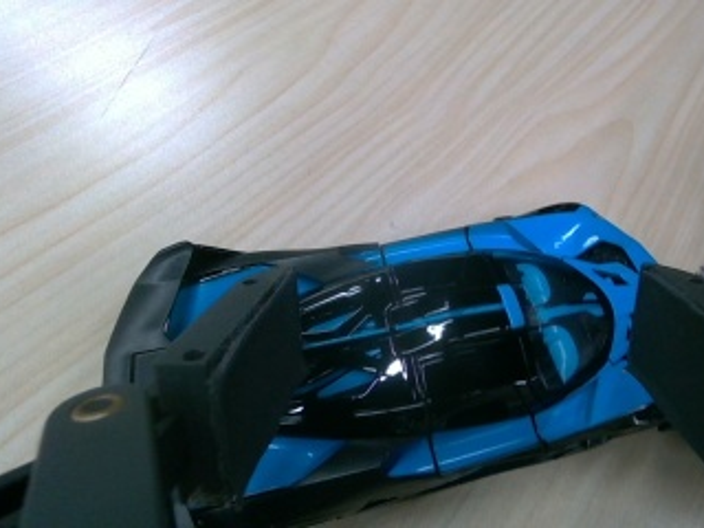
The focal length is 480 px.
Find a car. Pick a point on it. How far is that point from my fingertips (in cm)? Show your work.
Where the fingertips would meet: pixel (461, 296), depth ≈ 11.4 cm
Car: pixel (469, 381), depth ≈ 10.8 cm
Ahead = object depth - fingertip depth = 10.8 - 11.4 = -0.6 cm
Right of the fingertips ≈ 0.2 cm
Down from the fingertips ≈ 1.9 cm
Straight-line distance = √(ahead² + right² + down²) = √((-0.6)² + 0.2² + 1.9²) = 2.0 cm
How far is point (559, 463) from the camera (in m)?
0.131
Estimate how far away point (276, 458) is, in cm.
10.1
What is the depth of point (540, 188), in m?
0.179
